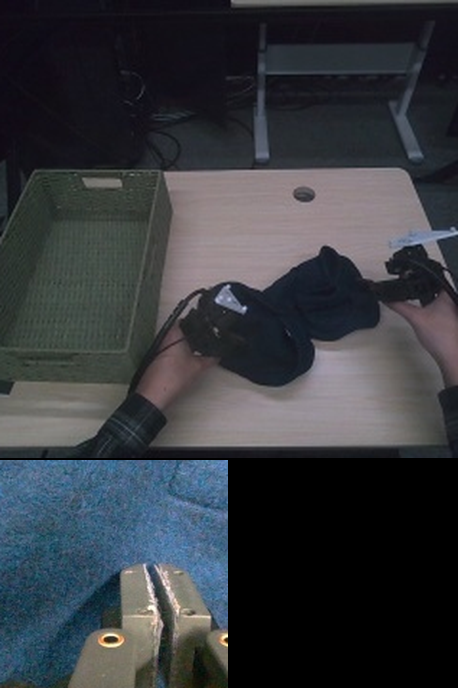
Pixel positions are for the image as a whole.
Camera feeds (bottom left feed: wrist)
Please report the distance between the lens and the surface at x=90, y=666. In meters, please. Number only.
0.062
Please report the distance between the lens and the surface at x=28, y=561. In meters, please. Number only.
0.101
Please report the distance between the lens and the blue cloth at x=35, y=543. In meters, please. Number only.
0.100
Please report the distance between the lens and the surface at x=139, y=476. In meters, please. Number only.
0.105
